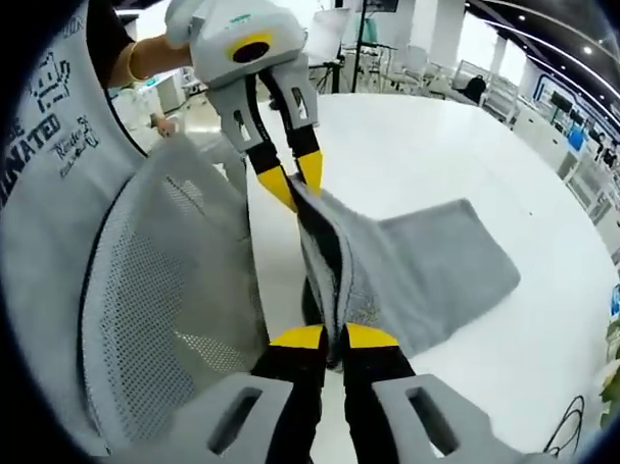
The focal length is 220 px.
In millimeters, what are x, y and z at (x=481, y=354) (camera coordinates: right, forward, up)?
(215, 177, -161)

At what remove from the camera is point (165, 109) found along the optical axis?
9.227 feet

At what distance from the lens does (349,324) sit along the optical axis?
0.11 meters

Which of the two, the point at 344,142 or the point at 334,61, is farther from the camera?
the point at 334,61

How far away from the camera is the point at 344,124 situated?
0.51 metres

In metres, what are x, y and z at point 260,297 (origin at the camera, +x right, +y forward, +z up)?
(-0.061, 0.253, -0.080)

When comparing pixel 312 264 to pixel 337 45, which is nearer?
pixel 312 264

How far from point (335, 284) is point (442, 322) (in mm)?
179

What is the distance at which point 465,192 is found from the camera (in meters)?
0.35

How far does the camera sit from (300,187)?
0.18 m

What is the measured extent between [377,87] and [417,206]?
332.9 centimetres

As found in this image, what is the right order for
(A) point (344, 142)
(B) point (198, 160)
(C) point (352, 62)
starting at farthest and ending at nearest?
(C) point (352, 62) → (A) point (344, 142) → (B) point (198, 160)

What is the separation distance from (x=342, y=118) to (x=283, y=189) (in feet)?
1.50

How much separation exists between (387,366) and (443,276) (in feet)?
0.77

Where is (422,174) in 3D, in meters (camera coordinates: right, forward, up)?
(0.221, 0.378, 0.114)

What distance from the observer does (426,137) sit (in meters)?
0.48

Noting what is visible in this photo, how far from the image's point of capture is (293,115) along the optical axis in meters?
0.15

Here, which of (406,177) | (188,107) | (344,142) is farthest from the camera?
(188,107)

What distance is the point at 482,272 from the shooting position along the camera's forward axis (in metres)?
0.24

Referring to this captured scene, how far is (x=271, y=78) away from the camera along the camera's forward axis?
0.14 m

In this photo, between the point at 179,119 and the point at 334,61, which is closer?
the point at 334,61

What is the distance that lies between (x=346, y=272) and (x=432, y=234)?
0.22 metres

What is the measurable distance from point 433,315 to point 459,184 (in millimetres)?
295
